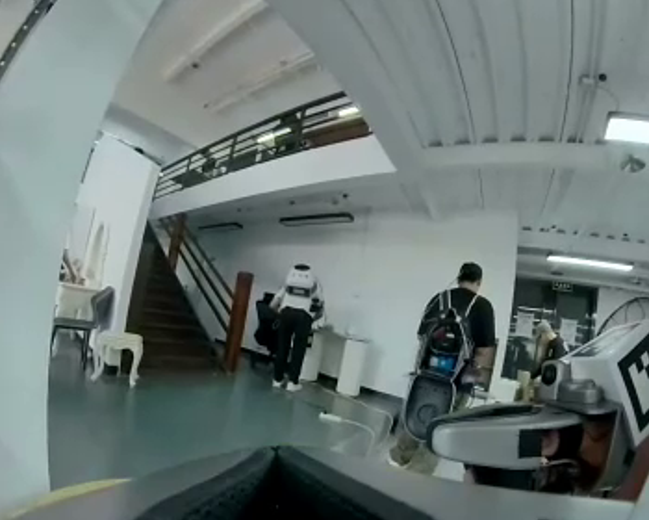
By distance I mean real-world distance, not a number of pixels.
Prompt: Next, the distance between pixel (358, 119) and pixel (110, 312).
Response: 351 centimeters.

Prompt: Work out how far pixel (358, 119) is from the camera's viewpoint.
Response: 344 centimeters.

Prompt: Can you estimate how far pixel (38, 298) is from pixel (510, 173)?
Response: 346 centimeters.

